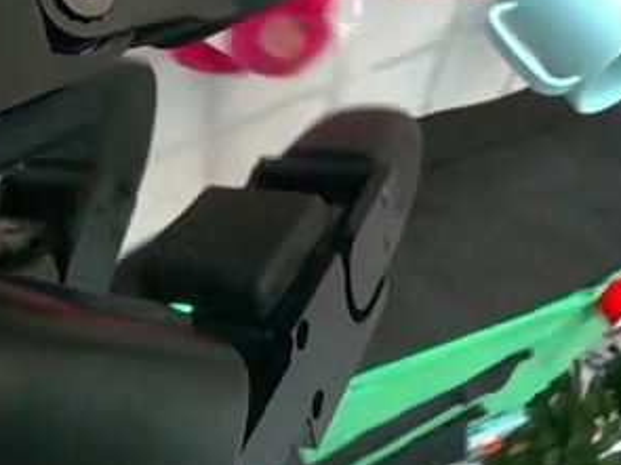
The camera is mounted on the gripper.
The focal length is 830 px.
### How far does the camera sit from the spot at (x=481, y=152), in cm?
Its depth is about 102 cm.

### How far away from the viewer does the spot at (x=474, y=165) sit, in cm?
Close to 101 cm.

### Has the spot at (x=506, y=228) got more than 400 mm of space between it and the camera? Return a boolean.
True

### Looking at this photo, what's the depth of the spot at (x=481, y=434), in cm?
That's 153 cm.

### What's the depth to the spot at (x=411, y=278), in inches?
Roughly 37 in from the viewpoint.

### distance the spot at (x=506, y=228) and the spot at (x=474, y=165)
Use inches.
Close to 3 in.

